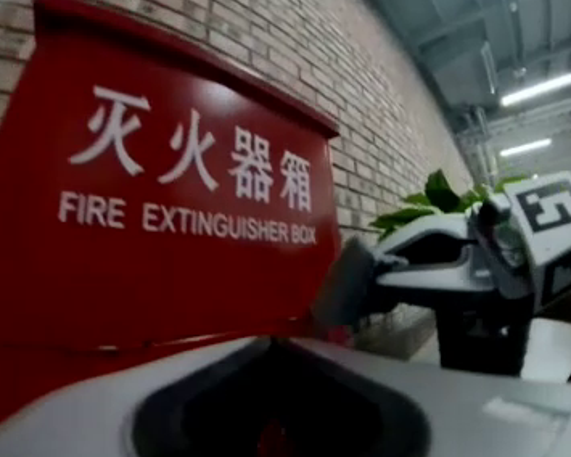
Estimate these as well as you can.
How far back from the lens is the point at (370, 139)?
1. 181.8 cm
2. 91.5 cm
3. 23.2 cm
4. 46.0 cm
2
Which sits closer to the camera, the point at (66, 198) or the box near (156, 279), in this frame?
1. the point at (66, 198)
2. the box near (156, 279)
1
The point at (462, 185): more than 600 cm from the lens or not?
1. No
2. Yes
1
Can you tell me whether the point at (365, 13) or the point at (92, 362) is closer to the camera?
1. the point at (365, 13)
2. the point at (92, 362)
2
What's the depth of the point at (61, 242) in this frame?
1. 22.3 cm
2. 5.5 cm
3. 11.0 cm
3
Is the point at (81, 98) less than 7.2 cm from the camera?
1. Yes
2. No
2
Could you tell me how far apart the box near (156, 279) and the point at (370, 139) really are?
1. 21.9 cm
2. 45.9 cm
3. 200.3 cm
4. 95.8 cm
4
